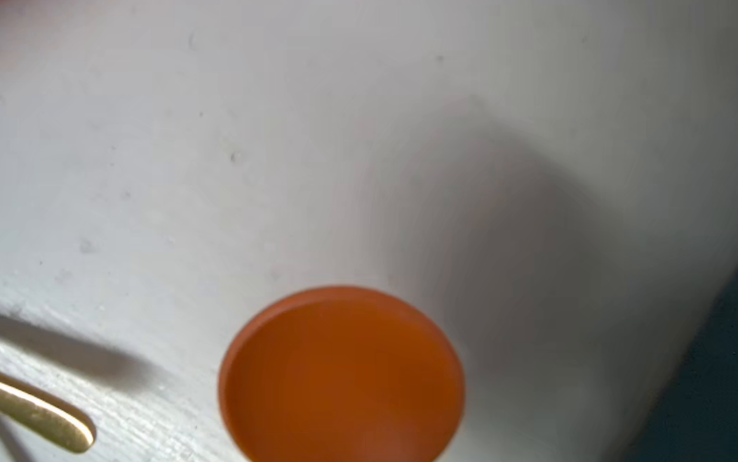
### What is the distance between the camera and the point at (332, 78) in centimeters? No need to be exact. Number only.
13

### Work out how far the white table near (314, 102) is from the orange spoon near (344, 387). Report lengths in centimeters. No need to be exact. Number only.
7

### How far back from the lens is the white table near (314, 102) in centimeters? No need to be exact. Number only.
13

